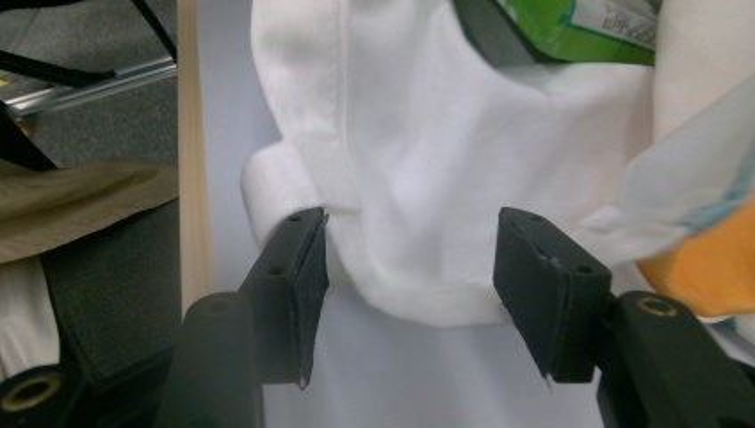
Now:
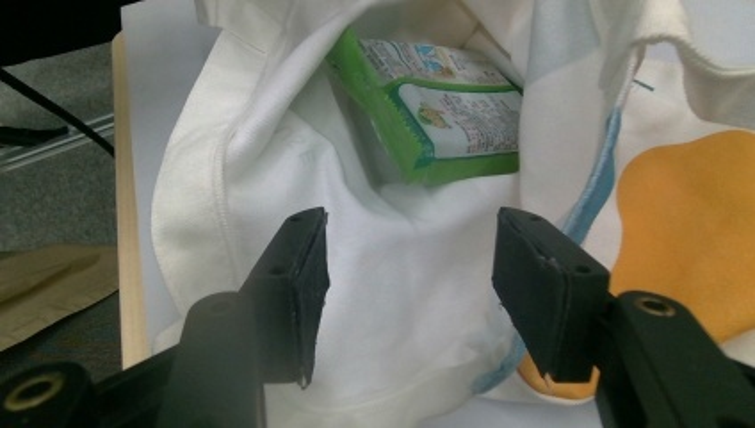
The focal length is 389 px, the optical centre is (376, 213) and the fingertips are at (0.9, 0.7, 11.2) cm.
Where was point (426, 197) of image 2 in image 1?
[547, 74]
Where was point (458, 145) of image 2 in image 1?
[596, 14]
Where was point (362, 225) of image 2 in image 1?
[486, 82]
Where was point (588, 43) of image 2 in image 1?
out of view
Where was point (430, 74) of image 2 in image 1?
out of view
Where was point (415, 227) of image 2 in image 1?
[543, 98]
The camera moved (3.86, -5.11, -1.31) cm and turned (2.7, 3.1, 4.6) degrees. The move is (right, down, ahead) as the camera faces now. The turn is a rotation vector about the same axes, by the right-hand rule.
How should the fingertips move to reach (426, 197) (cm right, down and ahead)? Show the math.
Same point in image 1: (547, 74)
Lens distortion: small
Without the rotation = (547, 74) rotated by (-2.7, -3.1, -4.6) degrees = (510, 85)
Parallax in y = 85 - 197 = -112 px
Pixels from centre = 85 - 213 = -128 px
Depth = (focal length * move down - pixels from centre * move ahead) / parallax = (389 * (-5.11) - (-128) * (-1.31)) / (-112) = (-1987.79 - 167.68) / (-112) = -2155.47 / (-112) = 19.2 cm
Right of the camera = (x - centre x) * depth / focal length = (426 - 376) * 19.2 / 389 = 2.5 cm
Down from the camera = (y - centre y) * depth / focal length = (197 - 213) * 19.2 / 389 = -0.8 cm
From the fingertips = (right, down, depth) - fingertips = (2.5, -0.8, 19.2) - (0.9, 0.7, 11.2) = (1.6, -1.5, 8.0) cm
Between the fingers? no
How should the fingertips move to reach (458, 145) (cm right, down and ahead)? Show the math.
Same point in image 1: (596, 14)
Lens distortion: small
Without the rotation = (596, 14) rotated by (-2.7, -3.1, -4.6) degrees = (549, 26)
Parallax in y = 26 - 145 = -119 px
Pixels from centre = 26 - 213 = -187 px
Depth = (focal length * move down - pixels from centre * move ahead) / parallax = (389 * (-5.11) - (-187) * (-1.31)) / (-119) = (-1987.79 - 244.97) / (-119) = -2232.76 / (-119) = 18.8 cm
Right of the camera = (x - centre x) * depth / focal length = (458 - 376) * 18.8 / 389 = 4.0 cm
Down from the camera = (y - centre y) * depth / focal length = (145 - 213) * 18.8 / 389 = -3.3 cm
From the fingertips = (right, down, depth) - fingertips = (4.0, -3.3, 18.8) - (0.9, 0.7, 11.2) = (3.1, -4.0, 7.6) cm
Between the fingers? no
